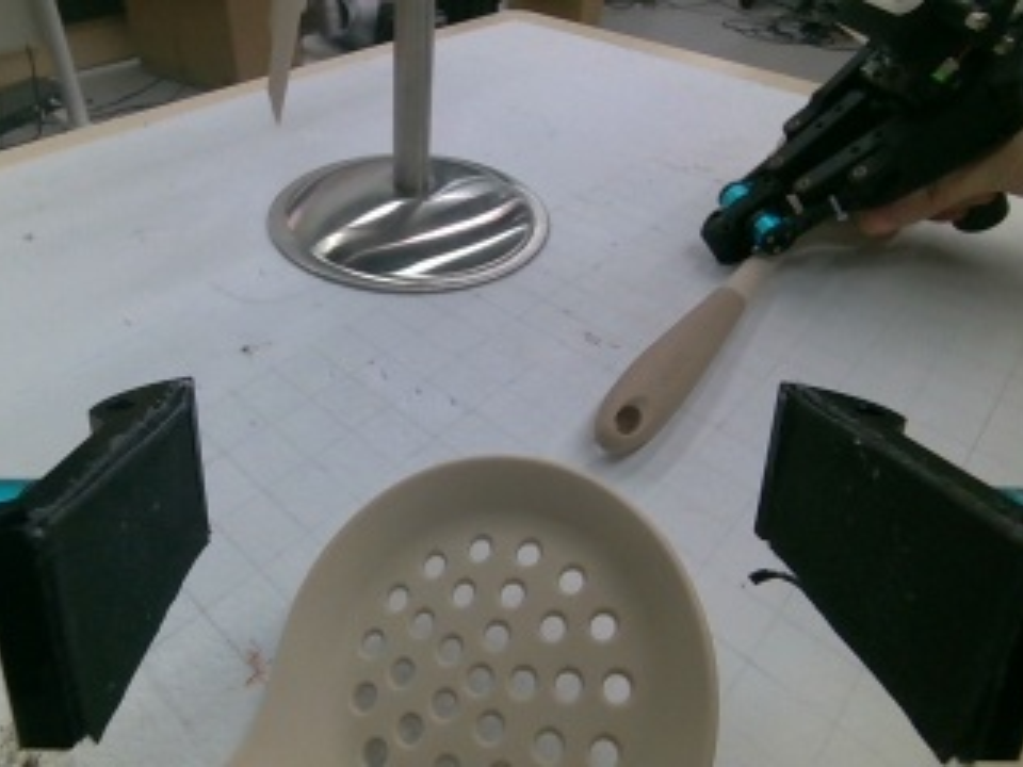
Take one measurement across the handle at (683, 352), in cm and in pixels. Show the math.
True span: about 2.1 cm
Edge pixels: (663, 335), (704, 371)
Apparent span = sqrt((704 - 663)^2 + (371 - 335)^2) = 55 px
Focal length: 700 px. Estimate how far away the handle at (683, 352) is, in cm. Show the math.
Depth = focal length * true span / apparent span = 700 * 2.1 / 55 = 26.7 cm
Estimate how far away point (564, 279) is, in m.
0.333
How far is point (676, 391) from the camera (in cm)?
25.7
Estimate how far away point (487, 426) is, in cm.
25.9
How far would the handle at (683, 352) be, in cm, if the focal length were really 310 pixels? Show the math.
Depth = focal length * true span / apparent span = 310 * 2.1 / 55 = 11.8 cm
